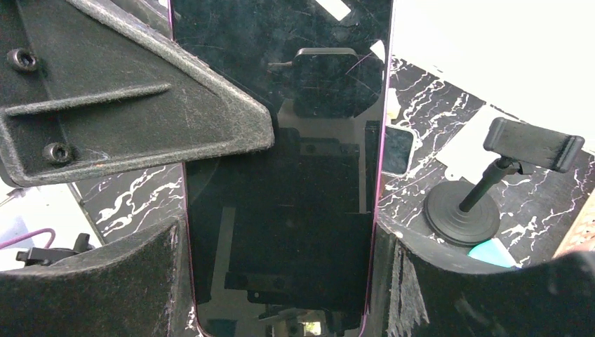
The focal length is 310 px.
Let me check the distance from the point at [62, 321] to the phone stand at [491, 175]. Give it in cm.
42.6 centimetres

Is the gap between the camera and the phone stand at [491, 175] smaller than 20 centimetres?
no

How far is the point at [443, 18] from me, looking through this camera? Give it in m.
0.581 metres

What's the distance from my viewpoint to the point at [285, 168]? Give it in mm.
105 millimetres

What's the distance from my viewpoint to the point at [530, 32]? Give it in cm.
49.2 centimetres

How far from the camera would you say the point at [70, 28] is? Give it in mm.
92 millimetres

